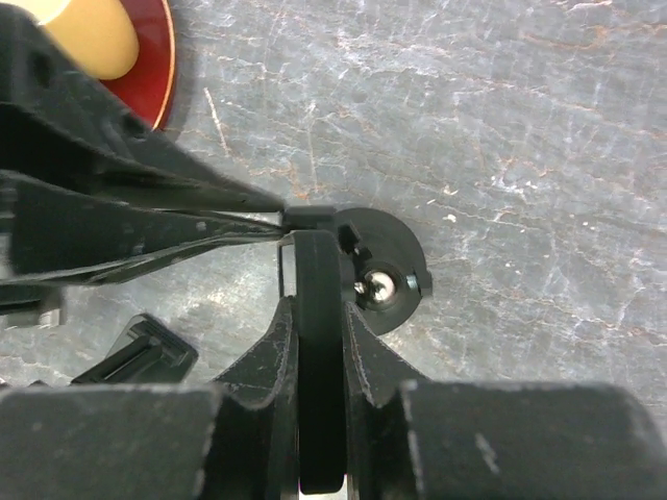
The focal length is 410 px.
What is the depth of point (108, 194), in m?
0.115
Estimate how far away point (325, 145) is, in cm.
37.0
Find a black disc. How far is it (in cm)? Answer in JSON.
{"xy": [394, 247], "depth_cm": 35.5}
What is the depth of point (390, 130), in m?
0.368
